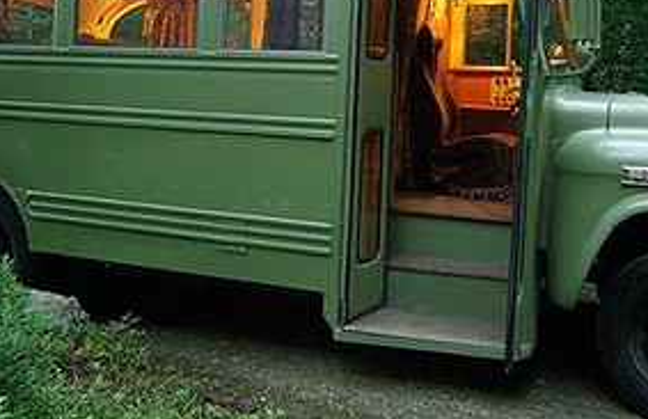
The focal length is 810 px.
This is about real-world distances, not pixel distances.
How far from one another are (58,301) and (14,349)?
1.62m

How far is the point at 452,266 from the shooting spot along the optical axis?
4.72 meters

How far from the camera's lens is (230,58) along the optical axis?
4536mm

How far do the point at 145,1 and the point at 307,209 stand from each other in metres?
1.64

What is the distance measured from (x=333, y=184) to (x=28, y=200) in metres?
2.13

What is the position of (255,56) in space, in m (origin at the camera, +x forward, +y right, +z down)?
(4.48, -0.39, -0.86)

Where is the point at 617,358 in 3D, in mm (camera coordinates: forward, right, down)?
(4193, 1477, 742)

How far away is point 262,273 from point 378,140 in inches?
40.1

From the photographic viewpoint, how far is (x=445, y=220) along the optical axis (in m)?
4.77

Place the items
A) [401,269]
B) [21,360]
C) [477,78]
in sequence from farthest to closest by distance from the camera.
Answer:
1. [477,78]
2. [401,269]
3. [21,360]

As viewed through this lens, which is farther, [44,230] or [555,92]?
[44,230]

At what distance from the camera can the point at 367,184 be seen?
181 inches

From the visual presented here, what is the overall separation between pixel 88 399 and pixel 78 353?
2.43ft

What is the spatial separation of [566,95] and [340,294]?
1.68 meters

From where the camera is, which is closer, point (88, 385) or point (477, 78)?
point (88, 385)

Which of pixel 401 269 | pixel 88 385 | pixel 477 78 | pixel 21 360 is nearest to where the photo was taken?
pixel 21 360

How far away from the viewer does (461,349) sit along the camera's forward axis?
4.24 metres

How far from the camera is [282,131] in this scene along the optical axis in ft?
14.7

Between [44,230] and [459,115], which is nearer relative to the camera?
[44,230]

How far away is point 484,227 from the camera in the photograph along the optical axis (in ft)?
15.3

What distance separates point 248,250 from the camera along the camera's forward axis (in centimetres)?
467

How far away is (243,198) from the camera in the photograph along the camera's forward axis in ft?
15.2

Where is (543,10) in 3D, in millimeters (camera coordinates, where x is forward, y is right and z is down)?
(4366, 1196, -1089)
